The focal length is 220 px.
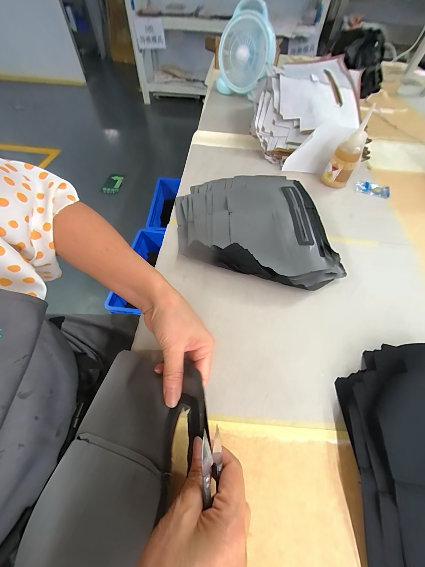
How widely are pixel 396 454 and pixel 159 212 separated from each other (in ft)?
5.110

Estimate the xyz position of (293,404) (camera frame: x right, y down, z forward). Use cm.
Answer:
(10.6, 15.9, 28.5)

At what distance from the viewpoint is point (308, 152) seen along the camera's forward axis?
21.71 inches

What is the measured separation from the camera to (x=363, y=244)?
0.472 metres

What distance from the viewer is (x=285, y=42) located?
132.6 centimetres

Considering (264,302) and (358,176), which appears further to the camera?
(358,176)

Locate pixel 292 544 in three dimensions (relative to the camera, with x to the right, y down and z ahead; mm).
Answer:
(80, 261, 216)

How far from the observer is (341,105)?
1.980ft

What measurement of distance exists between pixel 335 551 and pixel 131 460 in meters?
0.225

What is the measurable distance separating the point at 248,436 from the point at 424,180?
815 mm

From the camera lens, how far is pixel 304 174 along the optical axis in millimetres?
603

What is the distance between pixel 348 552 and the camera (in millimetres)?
213

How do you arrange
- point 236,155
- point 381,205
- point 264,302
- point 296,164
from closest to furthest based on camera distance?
point 264,302 → point 381,205 → point 296,164 → point 236,155

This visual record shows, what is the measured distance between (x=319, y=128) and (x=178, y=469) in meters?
0.776

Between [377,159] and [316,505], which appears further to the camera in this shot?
[377,159]

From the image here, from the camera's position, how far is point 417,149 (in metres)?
0.678

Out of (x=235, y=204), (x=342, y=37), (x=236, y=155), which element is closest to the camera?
(x=235, y=204)

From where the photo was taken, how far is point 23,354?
0.191 meters

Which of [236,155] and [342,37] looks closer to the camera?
[236,155]

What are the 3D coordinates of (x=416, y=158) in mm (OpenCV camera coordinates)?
(625, -384, 664)

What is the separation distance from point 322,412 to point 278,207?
1.131 feet

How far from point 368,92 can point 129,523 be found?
1591 millimetres

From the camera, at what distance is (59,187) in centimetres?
28.4
